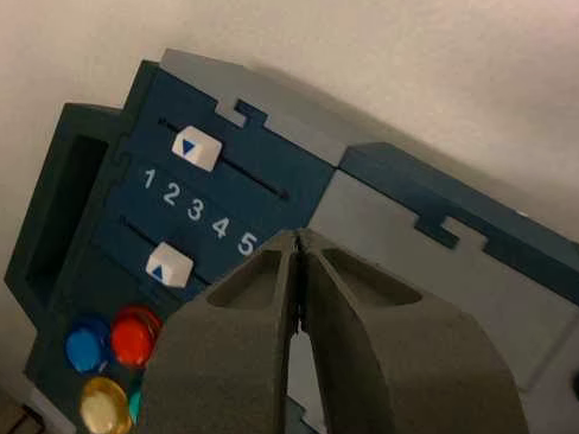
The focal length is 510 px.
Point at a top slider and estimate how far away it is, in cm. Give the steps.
Location: (197, 148)
Edge pixels: (175, 136), (218, 157)
Apparent size = √((218 − 175)² + (157 − 136)²) = 48 px
Physical size ≈ 2.0 cm
Distance = focal length × physical size ÷ apparent size = 510 × 2.0 ÷ 48 = 21.2 cm
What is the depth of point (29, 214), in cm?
28.2
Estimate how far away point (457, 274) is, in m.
0.188
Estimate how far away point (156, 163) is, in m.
0.242
